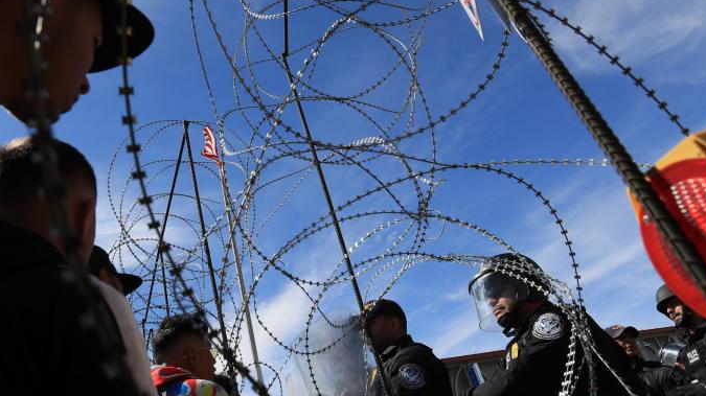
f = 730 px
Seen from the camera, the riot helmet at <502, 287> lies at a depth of 2.35 meters.
